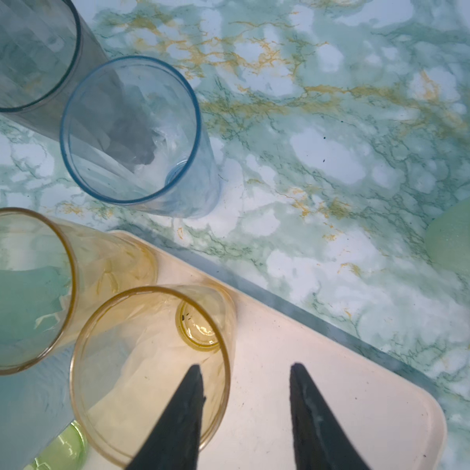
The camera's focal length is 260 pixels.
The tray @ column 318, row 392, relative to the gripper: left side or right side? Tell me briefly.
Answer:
Hmm, right.
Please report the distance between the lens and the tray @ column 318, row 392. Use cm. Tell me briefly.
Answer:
Somewhere near 8.0 centimeters.
